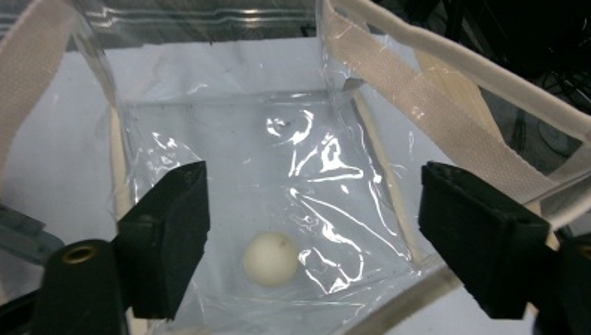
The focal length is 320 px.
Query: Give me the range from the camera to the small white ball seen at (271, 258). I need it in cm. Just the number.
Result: 27.2
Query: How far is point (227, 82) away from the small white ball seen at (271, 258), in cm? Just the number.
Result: 17.8
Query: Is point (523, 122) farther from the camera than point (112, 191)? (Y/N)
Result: Y
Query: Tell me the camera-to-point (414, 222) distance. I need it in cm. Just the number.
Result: 31.1
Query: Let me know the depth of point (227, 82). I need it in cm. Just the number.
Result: 32.6
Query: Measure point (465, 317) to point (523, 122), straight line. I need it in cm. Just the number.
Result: 128.4
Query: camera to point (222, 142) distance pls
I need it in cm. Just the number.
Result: 30.2
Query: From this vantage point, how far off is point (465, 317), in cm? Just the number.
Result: 29.1
